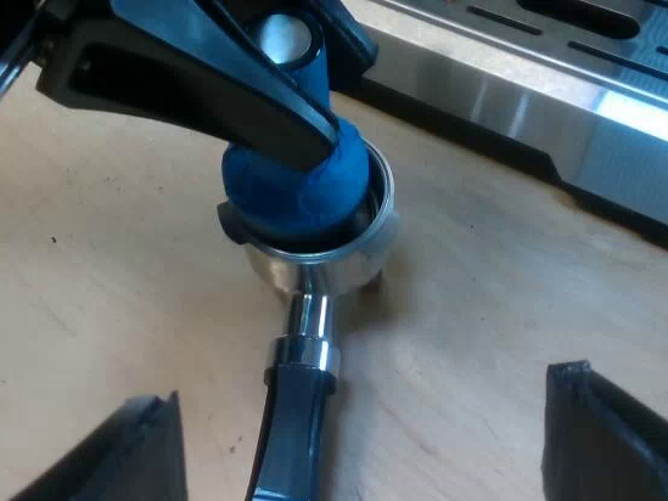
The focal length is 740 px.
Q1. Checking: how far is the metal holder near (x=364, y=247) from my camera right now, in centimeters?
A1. approximately 25.1 centimeters

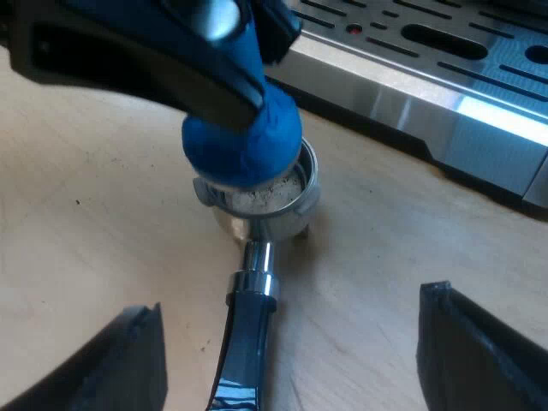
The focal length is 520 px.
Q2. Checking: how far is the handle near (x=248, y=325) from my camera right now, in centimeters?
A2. approximately 24.7 centimeters

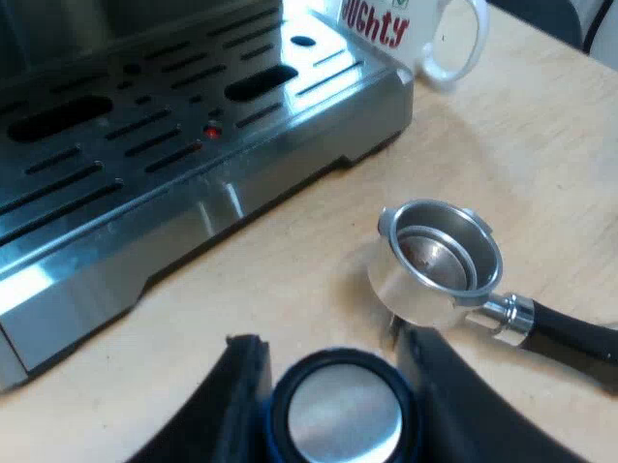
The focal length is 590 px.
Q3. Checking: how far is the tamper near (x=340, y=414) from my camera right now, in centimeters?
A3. approximately 9.3 centimeters

